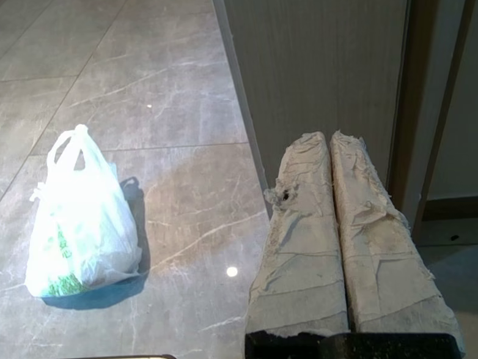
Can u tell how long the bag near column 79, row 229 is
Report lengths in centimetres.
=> Roughly 35.5 centimetres.
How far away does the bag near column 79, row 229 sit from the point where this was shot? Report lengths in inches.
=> I'd estimate 30.5 inches.
